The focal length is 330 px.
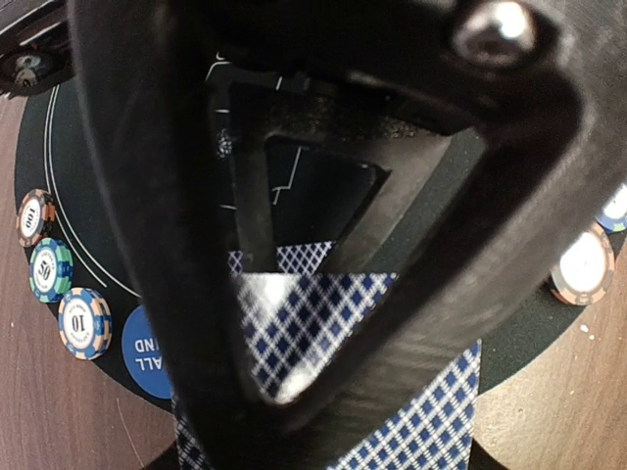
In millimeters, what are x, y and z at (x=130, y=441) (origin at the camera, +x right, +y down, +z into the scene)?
(-110, 113, 145)

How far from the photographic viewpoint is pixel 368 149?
0.09m

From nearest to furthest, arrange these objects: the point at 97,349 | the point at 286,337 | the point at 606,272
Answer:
the point at 286,337, the point at 606,272, the point at 97,349

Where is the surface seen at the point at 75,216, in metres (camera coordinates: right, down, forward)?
(-0.153, -0.018, 0.166)

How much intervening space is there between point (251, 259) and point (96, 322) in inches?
4.65

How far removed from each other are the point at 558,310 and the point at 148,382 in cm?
20.1

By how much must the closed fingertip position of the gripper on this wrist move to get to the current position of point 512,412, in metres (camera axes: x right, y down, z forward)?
(0.087, 0.025, 0.029)

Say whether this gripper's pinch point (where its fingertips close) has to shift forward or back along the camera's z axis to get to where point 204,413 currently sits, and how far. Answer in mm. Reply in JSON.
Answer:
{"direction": "back", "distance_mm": 58}

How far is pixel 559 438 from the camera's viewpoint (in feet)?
0.38

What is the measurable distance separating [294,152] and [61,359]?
0.641ft

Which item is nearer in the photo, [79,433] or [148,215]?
[148,215]

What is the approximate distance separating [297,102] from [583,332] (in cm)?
16.0

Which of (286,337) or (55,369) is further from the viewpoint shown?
(55,369)

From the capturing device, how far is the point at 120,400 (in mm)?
149

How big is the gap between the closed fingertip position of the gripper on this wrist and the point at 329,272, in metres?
0.04

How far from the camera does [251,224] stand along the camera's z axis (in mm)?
90

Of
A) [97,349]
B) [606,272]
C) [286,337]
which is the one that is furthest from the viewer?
[97,349]

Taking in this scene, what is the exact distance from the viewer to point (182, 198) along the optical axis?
24mm

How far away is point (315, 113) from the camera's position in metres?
0.09

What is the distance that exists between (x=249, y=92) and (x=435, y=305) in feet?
0.26

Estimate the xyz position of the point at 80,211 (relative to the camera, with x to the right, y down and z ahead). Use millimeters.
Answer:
(-149, -21, 166)

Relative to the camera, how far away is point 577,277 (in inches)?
4.49

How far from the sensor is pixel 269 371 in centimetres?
5.6

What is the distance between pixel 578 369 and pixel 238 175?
0.17 metres

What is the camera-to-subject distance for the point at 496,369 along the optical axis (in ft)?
0.41

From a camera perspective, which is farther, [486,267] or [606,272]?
[606,272]

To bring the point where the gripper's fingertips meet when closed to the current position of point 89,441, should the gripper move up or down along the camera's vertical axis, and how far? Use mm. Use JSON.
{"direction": "down", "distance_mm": 72}
